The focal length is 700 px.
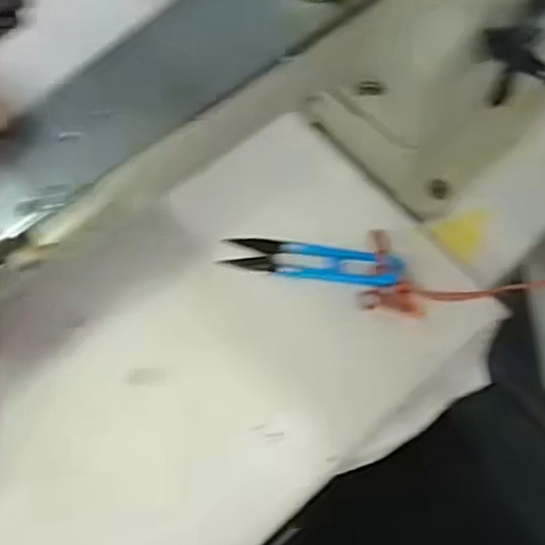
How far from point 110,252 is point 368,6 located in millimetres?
197

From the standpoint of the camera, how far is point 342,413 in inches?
14.55

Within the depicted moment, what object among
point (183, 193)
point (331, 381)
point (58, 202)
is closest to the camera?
point (58, 202)

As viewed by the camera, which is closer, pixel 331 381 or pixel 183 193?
pixel 331 381

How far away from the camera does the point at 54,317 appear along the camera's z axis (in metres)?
0.39

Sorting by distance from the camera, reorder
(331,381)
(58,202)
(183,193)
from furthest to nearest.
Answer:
(183,193) → (331,381) → (58,202)

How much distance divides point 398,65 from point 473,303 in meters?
0.14

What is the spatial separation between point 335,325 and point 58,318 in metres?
0.15

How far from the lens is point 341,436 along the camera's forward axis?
0.37 meters

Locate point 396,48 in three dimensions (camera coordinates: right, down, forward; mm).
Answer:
(61, -111, 341)

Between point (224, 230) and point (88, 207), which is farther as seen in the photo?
point (224, 230)

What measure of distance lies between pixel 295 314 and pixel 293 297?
10mm

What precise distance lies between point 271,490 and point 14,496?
12.9 cm

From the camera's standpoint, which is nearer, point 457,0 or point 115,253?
point 457,0

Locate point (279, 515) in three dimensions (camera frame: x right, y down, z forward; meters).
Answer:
(0.004, 0.122, 0.354)

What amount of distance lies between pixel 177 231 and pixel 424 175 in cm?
15.4

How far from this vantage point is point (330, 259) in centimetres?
39.8

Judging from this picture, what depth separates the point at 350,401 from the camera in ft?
1.22

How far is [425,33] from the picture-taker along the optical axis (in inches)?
13.03

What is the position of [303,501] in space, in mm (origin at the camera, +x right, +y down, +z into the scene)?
(16, 116, 357)

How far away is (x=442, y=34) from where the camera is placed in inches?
12.93

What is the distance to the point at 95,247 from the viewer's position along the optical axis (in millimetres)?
401

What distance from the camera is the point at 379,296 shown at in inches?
15.28
